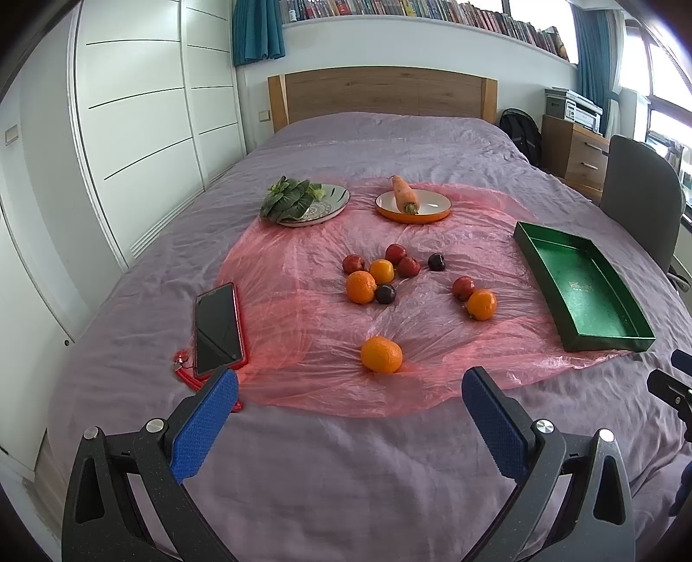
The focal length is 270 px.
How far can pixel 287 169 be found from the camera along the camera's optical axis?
2.699 feet

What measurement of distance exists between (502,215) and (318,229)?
409 mm

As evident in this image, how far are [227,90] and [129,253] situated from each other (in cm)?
131.1

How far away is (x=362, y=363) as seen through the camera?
0.905 feet

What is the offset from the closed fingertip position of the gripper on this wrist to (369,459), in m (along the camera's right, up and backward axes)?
(0.020, -0.113, -0.070)

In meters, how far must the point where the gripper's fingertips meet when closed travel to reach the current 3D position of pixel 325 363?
0.157

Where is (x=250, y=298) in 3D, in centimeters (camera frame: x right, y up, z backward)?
(-14.1, -0.9, -36.9)

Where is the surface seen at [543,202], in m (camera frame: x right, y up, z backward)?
(0.598, 0.272, -0.613)

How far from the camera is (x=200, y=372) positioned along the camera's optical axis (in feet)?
0.929

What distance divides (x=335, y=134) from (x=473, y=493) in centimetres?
145.4

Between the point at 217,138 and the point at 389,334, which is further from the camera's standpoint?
the point at 217,138

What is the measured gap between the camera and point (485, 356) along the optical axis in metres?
0.260

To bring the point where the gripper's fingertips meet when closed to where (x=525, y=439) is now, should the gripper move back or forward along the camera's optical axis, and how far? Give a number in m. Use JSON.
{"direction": "back", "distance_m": 0.074}

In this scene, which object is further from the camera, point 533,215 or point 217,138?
point 217,138

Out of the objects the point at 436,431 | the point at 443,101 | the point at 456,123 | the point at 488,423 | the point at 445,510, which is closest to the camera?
the point at 488,423

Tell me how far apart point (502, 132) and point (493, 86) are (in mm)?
396

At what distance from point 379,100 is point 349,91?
0.671 ft

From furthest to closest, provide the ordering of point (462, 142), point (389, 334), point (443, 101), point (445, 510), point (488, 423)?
point (443, 101), point (462, 142), point (389, 334), point (445, 510), point (488, 423)

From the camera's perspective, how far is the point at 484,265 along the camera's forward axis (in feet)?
1.235

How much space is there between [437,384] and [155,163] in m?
1.264

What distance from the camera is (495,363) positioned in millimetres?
251

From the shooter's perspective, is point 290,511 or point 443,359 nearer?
point 290,511

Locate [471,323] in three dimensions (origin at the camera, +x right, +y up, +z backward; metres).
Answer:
(0.154, -0.039, -0.304)

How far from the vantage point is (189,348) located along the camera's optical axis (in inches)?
12.34

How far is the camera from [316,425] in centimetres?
22.8

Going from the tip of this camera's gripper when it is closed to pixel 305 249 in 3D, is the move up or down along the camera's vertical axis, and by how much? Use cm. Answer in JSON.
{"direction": "up", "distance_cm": 10.5}

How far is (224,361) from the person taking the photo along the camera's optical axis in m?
0.291
